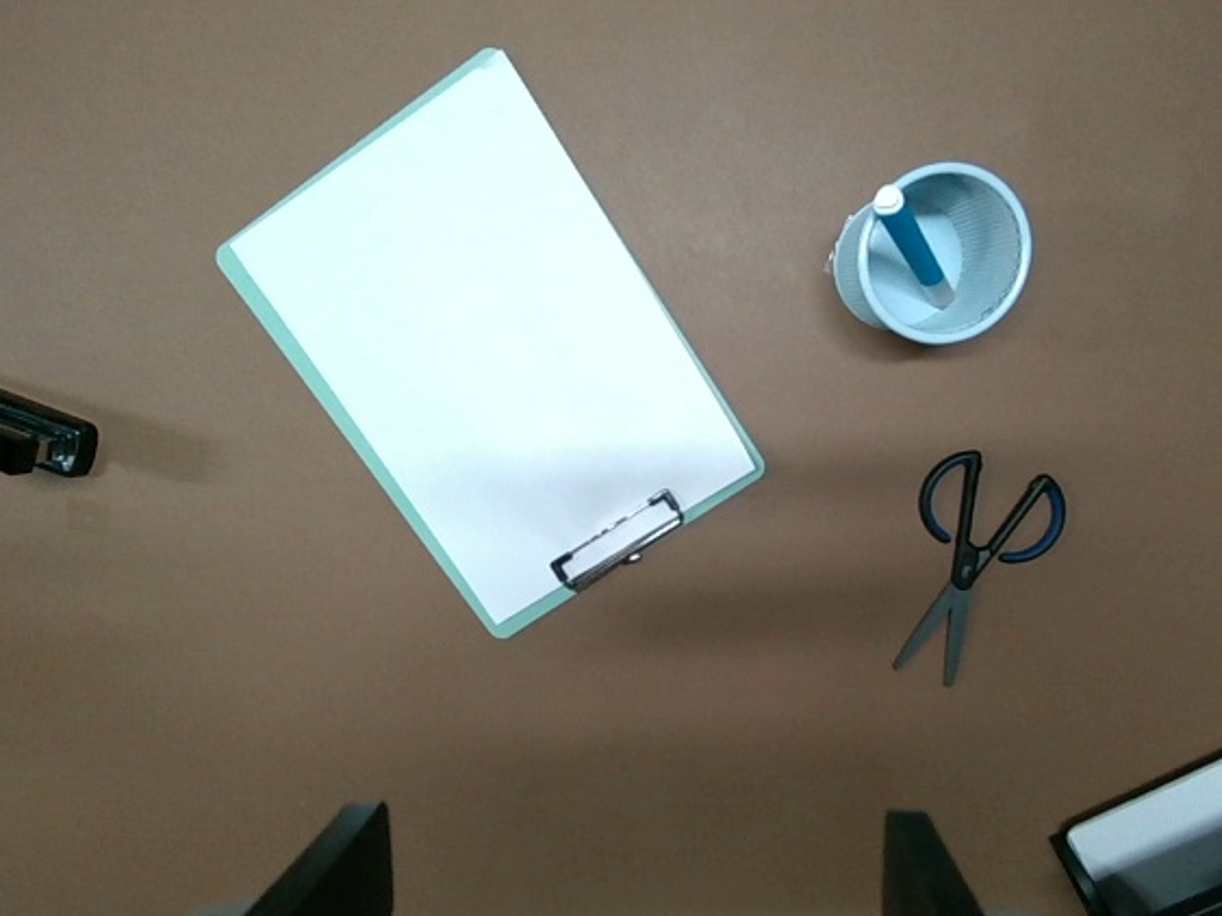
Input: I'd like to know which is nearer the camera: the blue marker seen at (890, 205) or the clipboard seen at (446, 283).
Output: blue marker
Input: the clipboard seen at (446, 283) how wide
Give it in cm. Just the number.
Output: 30.7
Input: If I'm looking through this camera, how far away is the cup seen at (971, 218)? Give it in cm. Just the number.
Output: 47.7
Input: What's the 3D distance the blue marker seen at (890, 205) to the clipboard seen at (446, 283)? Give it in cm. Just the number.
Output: 28.1
